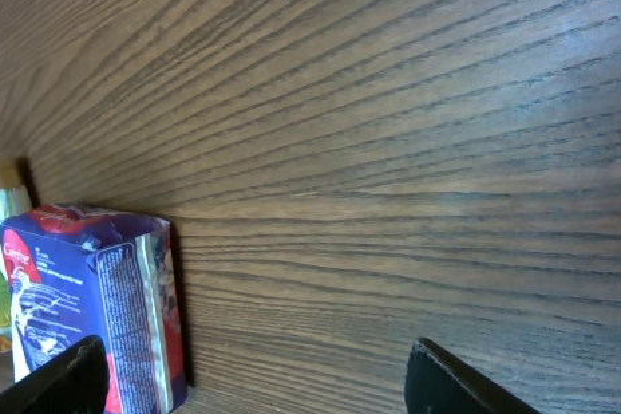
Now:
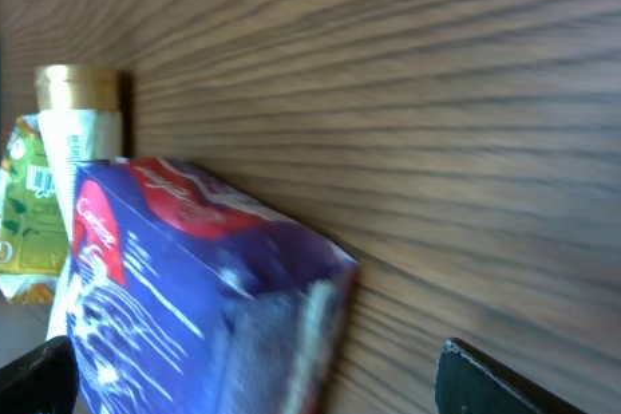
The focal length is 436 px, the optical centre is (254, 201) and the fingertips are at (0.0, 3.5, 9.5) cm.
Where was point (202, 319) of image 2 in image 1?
[80, 273]
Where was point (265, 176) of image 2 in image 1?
[118, 194]
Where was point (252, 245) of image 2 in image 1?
[100, 227]
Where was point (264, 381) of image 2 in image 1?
[124, 297]
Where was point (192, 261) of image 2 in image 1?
[67, 245]
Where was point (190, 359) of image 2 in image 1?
[81, 300]
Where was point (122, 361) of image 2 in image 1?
[50, 325]
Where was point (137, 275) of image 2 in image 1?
[45, 270]
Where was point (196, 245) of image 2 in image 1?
[69, 237]
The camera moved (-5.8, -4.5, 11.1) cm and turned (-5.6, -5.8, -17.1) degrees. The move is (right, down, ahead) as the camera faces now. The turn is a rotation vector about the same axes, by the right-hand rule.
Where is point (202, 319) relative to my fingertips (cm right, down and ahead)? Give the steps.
Match in image 1: (80, 273)
Lens distortion: small
Without the rotation = (80, 273) rotated by (5.6, 5.8, 17.1) degrees = (123, 183)
Shift in y = 183 − 319 = -136 px
Pixels from centre = 183 − 201 = -18 px
Depth = (focal length × move down − pixels from centre × move ahead) ÷ shift = (436 × (-4.5) − (-18) × 11.1) ÷ (-136) = (-1962 − (-199.8)) ÷ (-136) = -1762.2 ÷ (-136) = 13.0 cm
Right of the camera = (x − centre x) × depth ÷ focal length = (202 − 254) × 13.0 ÷ 436 = -1.6 cm
Down from the camera = (y − centre y) × depth ÷ focal length = (319 − 201) × 13.0 ÷ 436 = 3.5 cm
Offset = (right, down, depth) − fingertips = (-1.6, 3.5, 13.0) − (0.0, 3.5, 9.5) = (-1.6, 0.0, 3.5) cm
If I closed now, would that point be between the fingertips? no
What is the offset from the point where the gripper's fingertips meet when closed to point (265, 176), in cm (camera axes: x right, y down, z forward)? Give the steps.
Match in image 1: (118, 194)
Lens distortion: small
Without the rotation = (118, 194) rotated by (5.6, 5.8, 17.1) degrees = (177, 120)
Shift in x = 177 − 265 = -88 px
Pixels from centre = 177 − 254 = -77 px
Depth = (focal length × move right − pixels from centre × move ahead) ÷ shift = (436 × (-5.8) − (-77) × 11.1) ÷ (-88) = (-2528.8 − (-854.7)) ÷ (-88) = -1674.1 ÷ (-88) = 19.0 cm
Right of the camera = (x − centre x) × depth ÷ focal length = (265 − 254) × 19.0 ÷ 436 = 0.5 cm
Down from the camera = (y − centre y) × depth ÷ focal length = (176 − 201) × 19.0 ÷ 436 = -1.1 cm
Offset = (right, down, depth) − fingertips = (0.5, -1.1, 19.0) − (0.0, 3.5, 9.5) = (0.5, -4.6, 9.5) cm
If I closed now, would that point be between the fingertips? no
